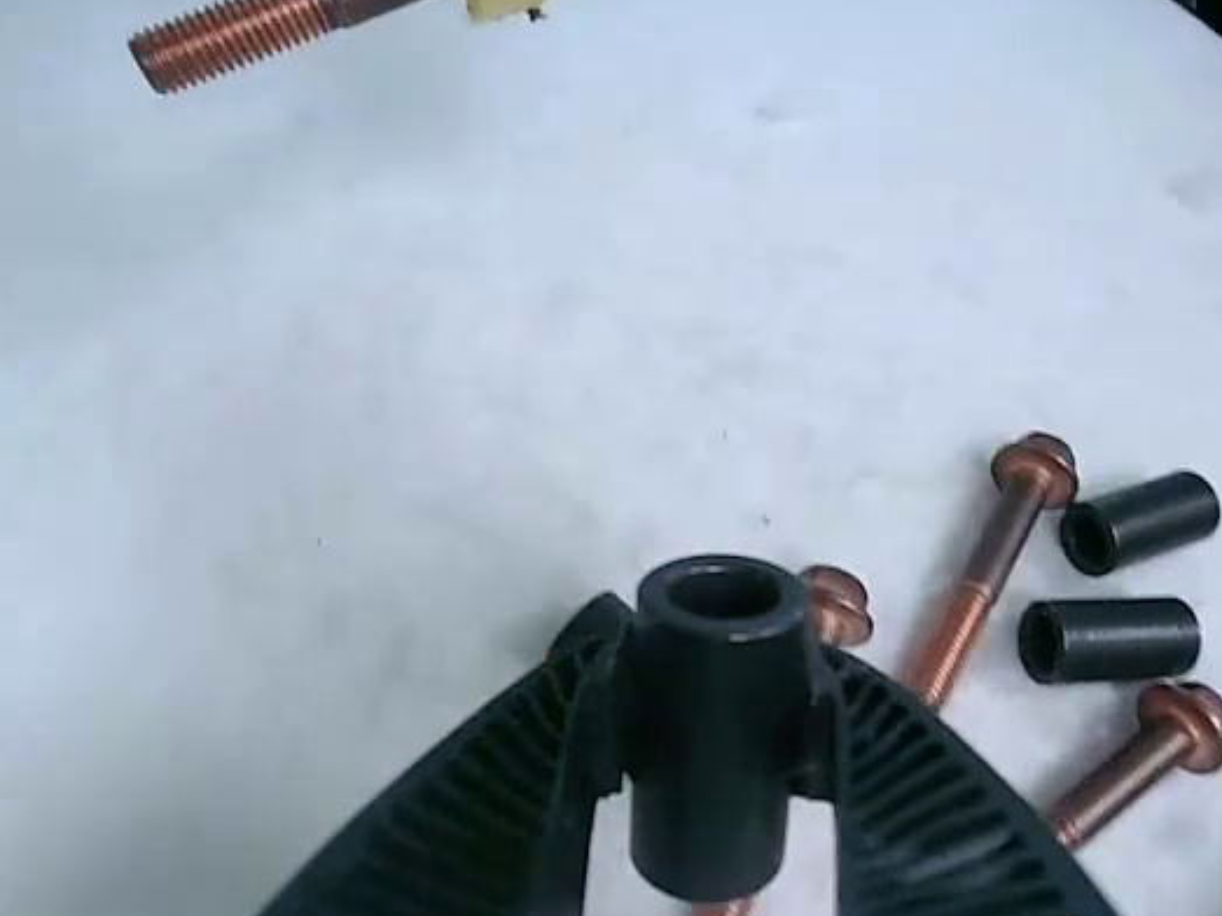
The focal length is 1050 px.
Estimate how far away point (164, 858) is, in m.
0.171
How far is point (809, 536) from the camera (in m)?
0.240
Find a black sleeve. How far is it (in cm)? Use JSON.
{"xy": [716, 746], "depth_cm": 11.9}
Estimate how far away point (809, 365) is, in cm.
27.0
